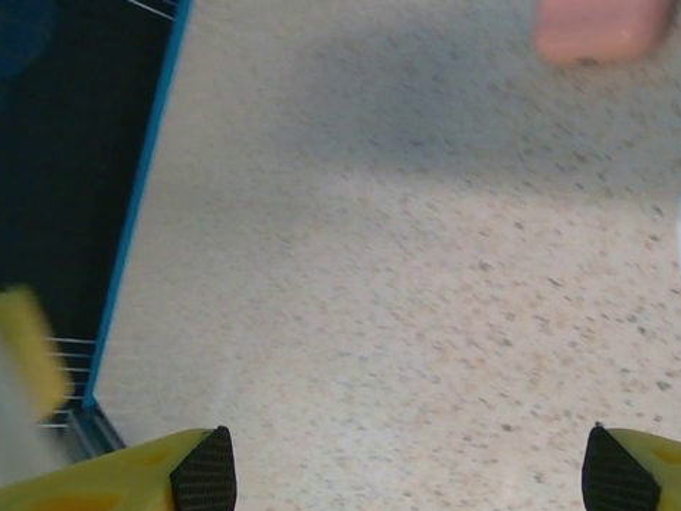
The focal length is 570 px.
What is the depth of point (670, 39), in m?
0.22
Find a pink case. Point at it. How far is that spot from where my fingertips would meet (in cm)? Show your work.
Where the fingertips would meet: pixel (407, 456), depth: about 9.3 cm
Pink case: pixel (606, 5), depth: about 22.5 cm
Ahead = object depth - fingertip depth = 22.5 - 9.3 = 13.2 cm
Right of the fingertips: about 8.2 cm
Down from the fingertips: about -13.2 cm
Distance = sqrt(ahead^2 + right^2 + down^2) = sqrt(13.2^2 + 8.2^2 + (-13.2)^2) = 20.4 cm
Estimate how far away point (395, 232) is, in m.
0.32
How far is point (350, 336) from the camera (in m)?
0.33
